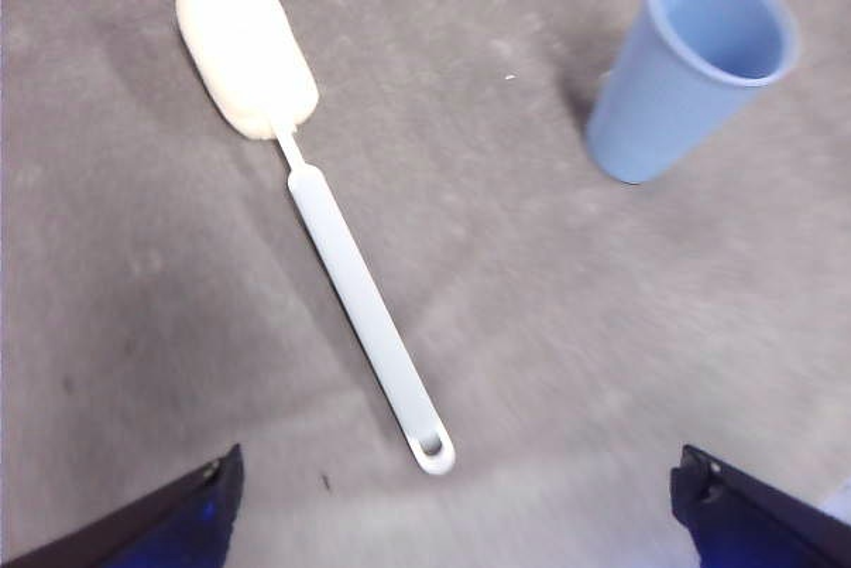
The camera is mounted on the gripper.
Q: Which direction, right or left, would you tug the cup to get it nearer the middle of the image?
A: left
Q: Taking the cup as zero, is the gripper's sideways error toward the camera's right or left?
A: left
